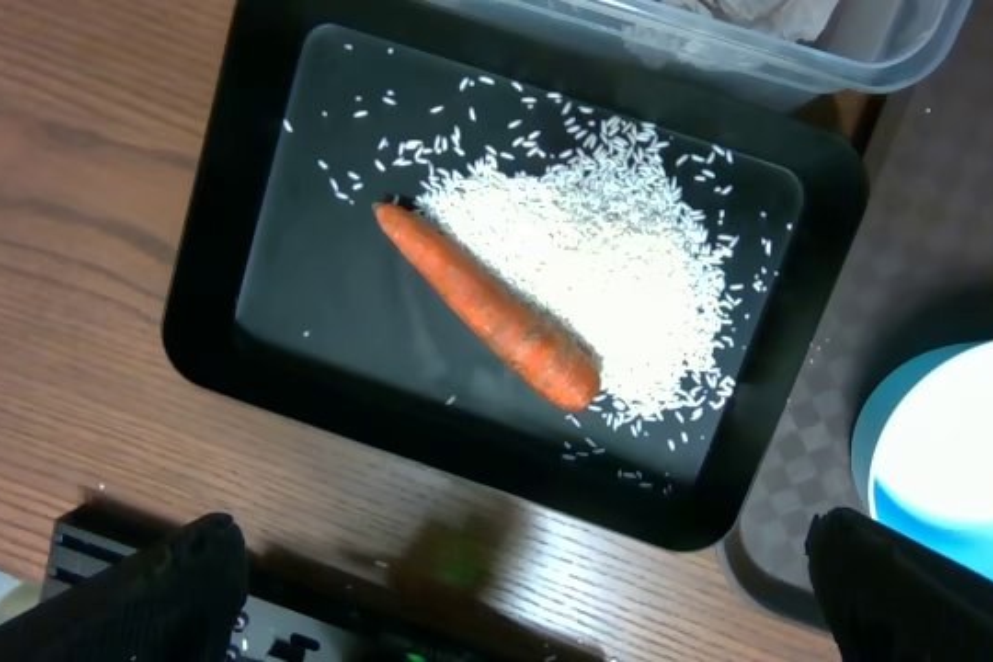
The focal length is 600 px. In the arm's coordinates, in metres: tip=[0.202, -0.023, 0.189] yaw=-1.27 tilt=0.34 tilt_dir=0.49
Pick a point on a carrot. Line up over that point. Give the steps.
Carrot: pixel (532, 346)
Where the gripper would land: (547, 363)
Offset right in the image: about -0.006 m
Offset up in the image: about 0.006 m
Image right, in the arm's axes = (cos(yaw), sin(yaw)) = (cos(-1.27), sin(-1.27)) = (0.296, -0.955)
Image up, in the arm's axes = (-sin(yaw), cos(yaw)) = (0.955, 0.296)
Move = offset right * image right + offset up * image up = -0.006 * (0.296, -0.955) + 0.006 * (0.955, 0.296) = (0.004, 0.008) m
Goal = tip + move = (0.202, -0.023) + (0.004, 0.008) = (0.206, -0.015) m
Distance to move = sqrt(0.004^2 + 0.008^2) = 0.009 m
Lined up before the move (within 0.02 m)? 0.009 < 0.02, so yes
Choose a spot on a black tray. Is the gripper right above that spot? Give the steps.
Black tray: pixel (324, 274)
Where the gripper would land: (547, 363)
Offset right in the image: about -0.112 m
Offset up in the image: about 0.037 m
Image right, in the arm's axes = (cos(yaw), sin(yaw)) = (cos(-1.27), sin(-1.27)) = (0.296, -0.955)
Image up, in the arm's axes = (-sin(yaw), cos(yaw)) = (0.955, 0.296)
Move = offset right * image right + offset up * image up = -0.112 * (0.296, -0.955) + 0.037 * (0.955, 0.296) = (0.002, 0.118) m
Goal = tip + move = (0.202, -0.023) + (0.002, 0.118) = (0.204, 0.095) m
Distance to move = sqrt(0.002^2 + 0.118^2) = 0.118 m
Lined up (within 0.02 m)? 0.118 >= 0.02, so no
